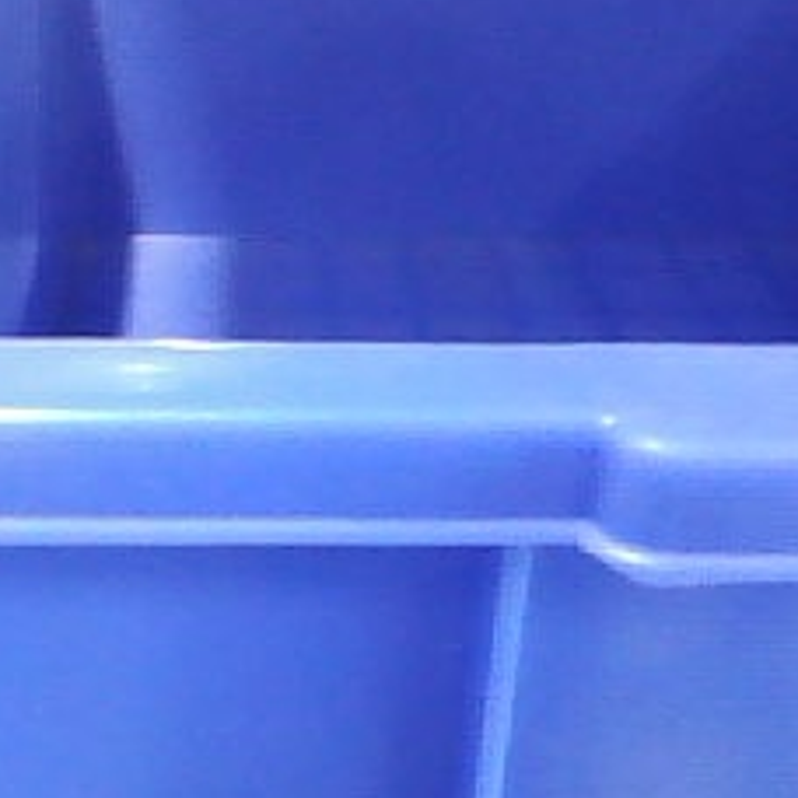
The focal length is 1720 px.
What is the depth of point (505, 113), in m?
0.616
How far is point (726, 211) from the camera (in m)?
0.633
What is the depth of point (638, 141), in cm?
62.1
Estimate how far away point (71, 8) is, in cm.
60.5
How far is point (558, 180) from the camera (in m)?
0.628
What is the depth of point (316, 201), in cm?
63.5
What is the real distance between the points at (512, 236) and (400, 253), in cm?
4.2
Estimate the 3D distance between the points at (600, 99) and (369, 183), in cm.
8.7
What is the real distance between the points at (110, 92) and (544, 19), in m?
0.155
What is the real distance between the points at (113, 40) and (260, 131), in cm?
6.1
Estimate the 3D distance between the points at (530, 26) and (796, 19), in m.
0.093
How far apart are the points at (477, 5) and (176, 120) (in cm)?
11.3
